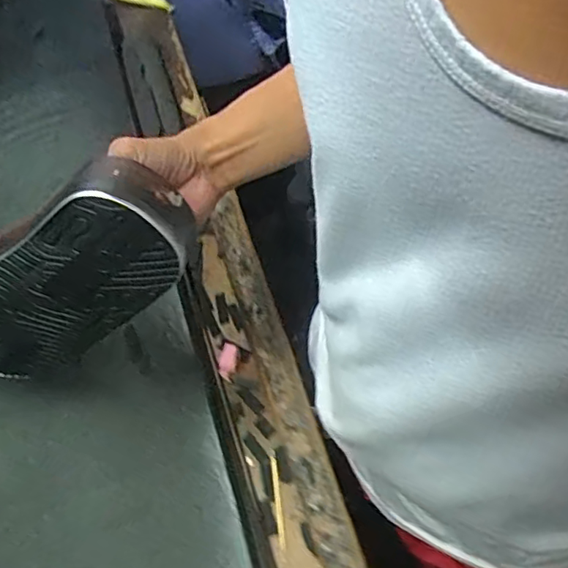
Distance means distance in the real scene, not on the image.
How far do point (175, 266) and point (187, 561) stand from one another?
0.255 metres

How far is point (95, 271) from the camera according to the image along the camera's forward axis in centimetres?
37.9

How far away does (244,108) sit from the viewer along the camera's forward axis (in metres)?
0.476

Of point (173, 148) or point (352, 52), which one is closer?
point (352, 52)

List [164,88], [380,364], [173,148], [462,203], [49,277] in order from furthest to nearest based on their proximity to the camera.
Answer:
[164,88], [173,148], [49,277], [380,364], [462,203]

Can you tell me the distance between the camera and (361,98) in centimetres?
24.5

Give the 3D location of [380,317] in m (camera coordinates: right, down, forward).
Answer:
(0.056, 0.020, 0.322)

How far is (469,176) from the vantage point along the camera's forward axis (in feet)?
0.715

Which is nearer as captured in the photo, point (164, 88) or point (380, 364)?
point (380, 364)

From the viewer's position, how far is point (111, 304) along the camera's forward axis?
0.397 meters

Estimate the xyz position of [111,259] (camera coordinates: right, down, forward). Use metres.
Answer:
(-0.112, -0.014, 0.372)

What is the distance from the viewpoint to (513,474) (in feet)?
0.953

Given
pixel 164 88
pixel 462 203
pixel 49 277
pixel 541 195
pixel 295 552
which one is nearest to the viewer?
pixel 541 195

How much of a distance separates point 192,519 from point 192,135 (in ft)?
1.035

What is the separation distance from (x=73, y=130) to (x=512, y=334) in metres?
0.667

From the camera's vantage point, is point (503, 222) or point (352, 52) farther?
point (352, 52)

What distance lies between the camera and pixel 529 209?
0.663 ft

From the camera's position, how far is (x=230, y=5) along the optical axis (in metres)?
2.046

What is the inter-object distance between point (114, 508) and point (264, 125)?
353 mm

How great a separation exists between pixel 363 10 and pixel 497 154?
75 mm

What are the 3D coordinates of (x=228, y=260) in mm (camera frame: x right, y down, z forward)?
(-63, -24, 645)

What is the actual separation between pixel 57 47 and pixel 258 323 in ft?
1.627

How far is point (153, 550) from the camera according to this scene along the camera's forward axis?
0.457 m
